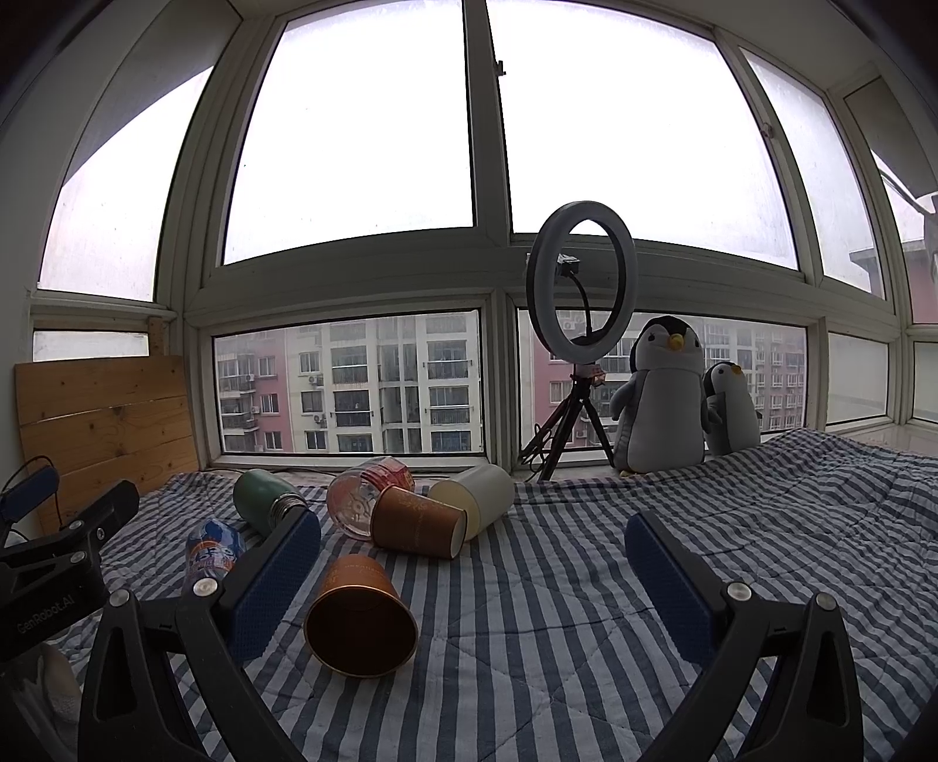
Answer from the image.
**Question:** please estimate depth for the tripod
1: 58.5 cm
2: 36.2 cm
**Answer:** 1

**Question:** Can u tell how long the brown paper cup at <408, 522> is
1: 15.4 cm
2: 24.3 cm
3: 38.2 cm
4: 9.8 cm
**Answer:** 4

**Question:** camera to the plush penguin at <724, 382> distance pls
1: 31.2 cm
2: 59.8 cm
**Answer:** 2

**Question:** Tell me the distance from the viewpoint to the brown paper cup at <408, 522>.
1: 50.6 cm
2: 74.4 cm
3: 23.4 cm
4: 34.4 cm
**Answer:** 4

